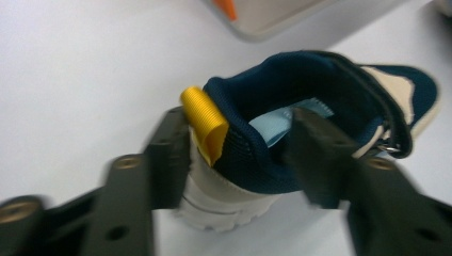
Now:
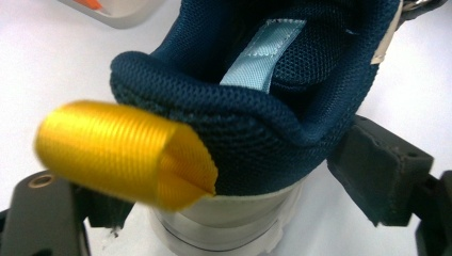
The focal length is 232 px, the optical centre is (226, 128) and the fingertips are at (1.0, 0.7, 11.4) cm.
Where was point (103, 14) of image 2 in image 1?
[233, 26]
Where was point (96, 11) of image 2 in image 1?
[231, 21]
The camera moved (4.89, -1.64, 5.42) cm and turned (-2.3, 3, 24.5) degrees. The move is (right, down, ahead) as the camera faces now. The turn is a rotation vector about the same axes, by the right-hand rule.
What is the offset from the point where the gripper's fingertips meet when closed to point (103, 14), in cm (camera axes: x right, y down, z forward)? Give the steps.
Same point in image 1: (233, 26)
Lens distortion: small
Corrected for the turn = (233, 26) rotated by (2.3, -3, -24.5) degrees = (175, 24)
Parallax in x = 175 - 103 = 72 px
Pixels from centre = 175 - 226 = -51 px
Depth = (focal length × move right - pixels from centre × move ahead) / parallax = (232 × 4.89 - (-51) × 5.42) / 72 = (1134.48 - (-276.42)) / 72 = 1410.9 / 72 = 19.6 cm
Right of the camera = (x - centre x) × depth / focal length = (103 - 226) × 19.6 / 232 = -10.4 cm
Down from the camera = (y - centre y) × depth / focal length = (14 - 128) × 19.6 / 232 = -9.6 cm
Offset = (right, down, depth) - fingertips = (-10.4, -9.6, 19.6) - (1.0, 0.7, 11.4) = (-11.4, -10.3, 8.2) cm
Between the fingers? no
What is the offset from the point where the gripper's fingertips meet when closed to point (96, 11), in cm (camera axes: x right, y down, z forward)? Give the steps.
Same point in image 1: (231, 21)
Lens distortion: small
Corrected for the turn = (231, 21) rotated by (2.3, -3, -24.5) degrees = (171, 20)
Parallax in x = 171 - 96 = 75 px
Pixels from centre = 171 - 226 = -55 px
Depth = (focal length × move right - pixels from centre × move ahead) / parallax = (232 × 4.89 - (-55) × 5.42) / 75 = (1134.48 - (-298.1)) / 75 = 1432.58 / 75 = 19.1 cm
Right of the camera = (x - centre x) × depth / focal length = (96 - 226) × 19.1 / 232 = -10.7 cm
Down from the camera = (y - centre y) × depth / focal length = (11 - 128) × 19.1 / 232 = -9.6 cm
Offset = (right, down, depth) - fingertips = (-10.7, -9.6, 19.1) - (1.0, 0.7, 11.4) = (-11.7, -10.3, 7.7) cm
Between the fingers? no
